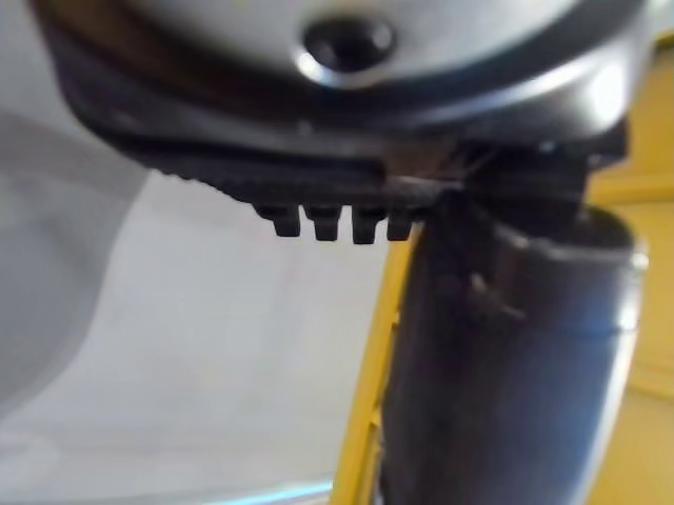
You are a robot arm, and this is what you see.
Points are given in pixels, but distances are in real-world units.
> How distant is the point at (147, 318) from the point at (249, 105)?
68.7 cm
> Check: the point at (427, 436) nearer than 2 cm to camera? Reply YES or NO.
NO
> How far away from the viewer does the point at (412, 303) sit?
5.5 cm
